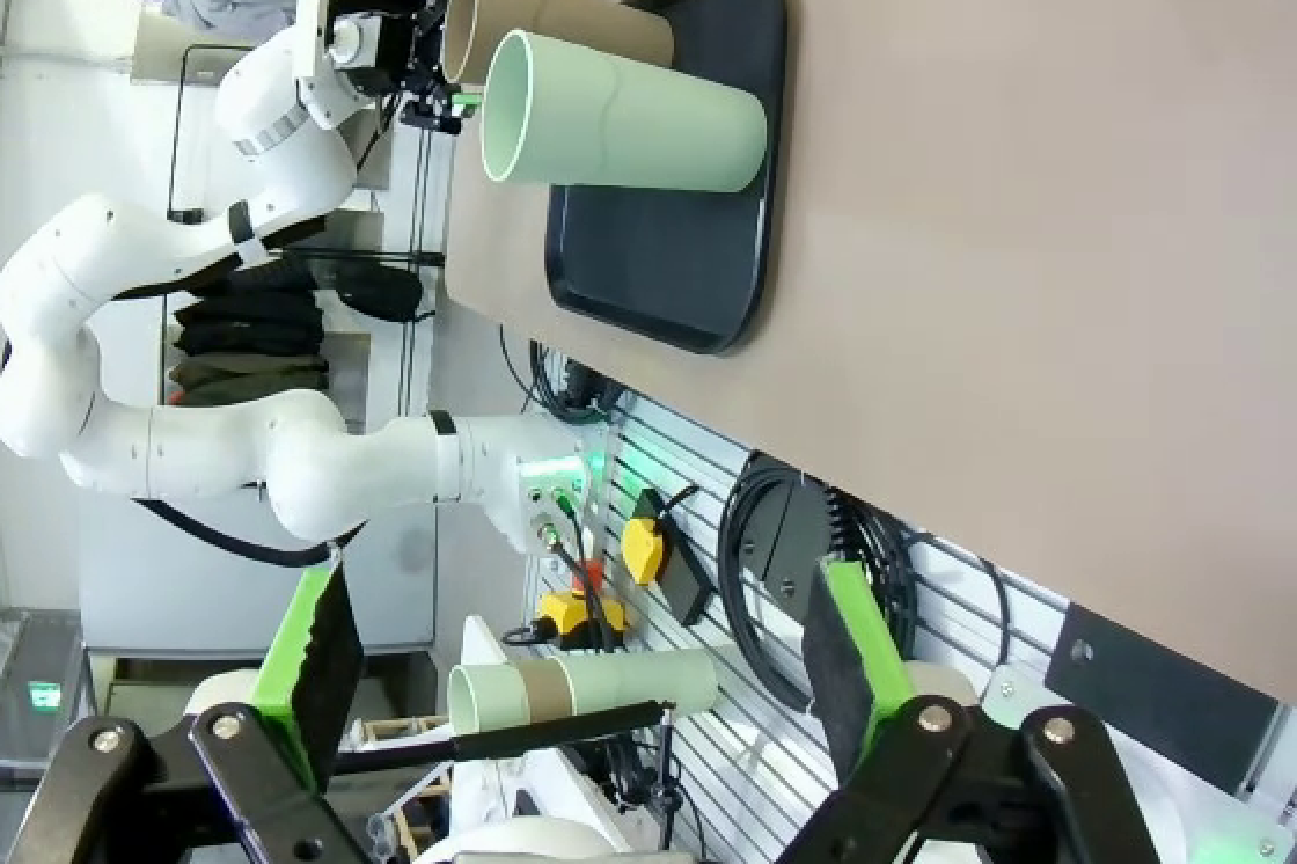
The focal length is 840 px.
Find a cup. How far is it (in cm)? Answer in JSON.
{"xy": [573, 112], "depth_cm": 43.3}
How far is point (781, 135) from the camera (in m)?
0.482
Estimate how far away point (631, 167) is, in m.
0.472
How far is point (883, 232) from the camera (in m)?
0.403
